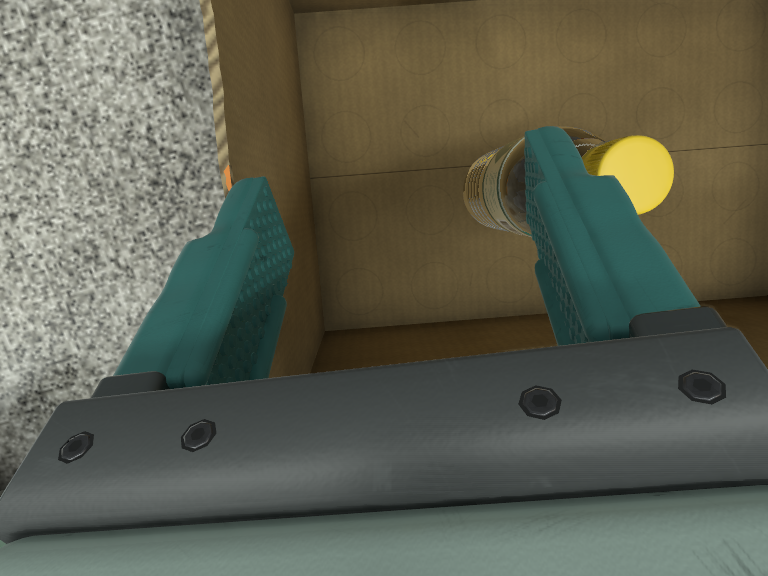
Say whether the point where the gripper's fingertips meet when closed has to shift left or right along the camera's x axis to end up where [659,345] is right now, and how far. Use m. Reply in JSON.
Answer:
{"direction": "right", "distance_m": 0.029}

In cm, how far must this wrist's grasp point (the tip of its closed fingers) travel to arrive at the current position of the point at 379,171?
28.3

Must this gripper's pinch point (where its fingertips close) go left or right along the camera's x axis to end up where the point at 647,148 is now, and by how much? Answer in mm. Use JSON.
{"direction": "right", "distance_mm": 100}

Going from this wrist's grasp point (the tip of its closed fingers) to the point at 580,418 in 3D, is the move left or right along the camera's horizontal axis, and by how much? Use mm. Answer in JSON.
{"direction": "right", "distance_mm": 18}

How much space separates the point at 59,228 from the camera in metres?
0.430

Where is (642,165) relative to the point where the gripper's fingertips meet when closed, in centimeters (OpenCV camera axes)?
(9.8, -2.2, 5.4)

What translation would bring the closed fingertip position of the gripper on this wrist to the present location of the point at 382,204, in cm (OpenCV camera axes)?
(-0.6, -4.3, 27.8)

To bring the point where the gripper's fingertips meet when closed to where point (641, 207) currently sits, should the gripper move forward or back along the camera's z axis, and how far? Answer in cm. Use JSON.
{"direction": "forward", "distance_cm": 5.6}

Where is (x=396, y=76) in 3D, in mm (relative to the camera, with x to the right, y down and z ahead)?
(10, -169, 414)

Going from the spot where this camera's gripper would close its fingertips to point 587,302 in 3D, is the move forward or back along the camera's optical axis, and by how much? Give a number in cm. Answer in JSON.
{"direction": "back", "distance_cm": 6.5}

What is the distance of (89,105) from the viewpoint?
41.5 cm

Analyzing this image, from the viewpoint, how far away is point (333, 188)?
426 mm

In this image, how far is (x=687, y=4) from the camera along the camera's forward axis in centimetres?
41.1

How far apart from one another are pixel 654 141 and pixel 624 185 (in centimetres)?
2.0

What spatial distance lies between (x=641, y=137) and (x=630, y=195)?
2.3 cm

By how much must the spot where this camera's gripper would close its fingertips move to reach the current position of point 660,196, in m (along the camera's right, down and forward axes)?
(0.106, -0.010, 0.056)

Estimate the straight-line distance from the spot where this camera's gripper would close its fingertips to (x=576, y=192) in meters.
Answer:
0.056

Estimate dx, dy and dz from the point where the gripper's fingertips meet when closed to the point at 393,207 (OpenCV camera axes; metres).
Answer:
(0.004, -0.040, 0.279)

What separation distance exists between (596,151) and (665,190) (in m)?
0.031

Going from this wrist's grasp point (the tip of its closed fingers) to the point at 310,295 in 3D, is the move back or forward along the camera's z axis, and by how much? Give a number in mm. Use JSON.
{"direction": "forward", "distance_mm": 219}
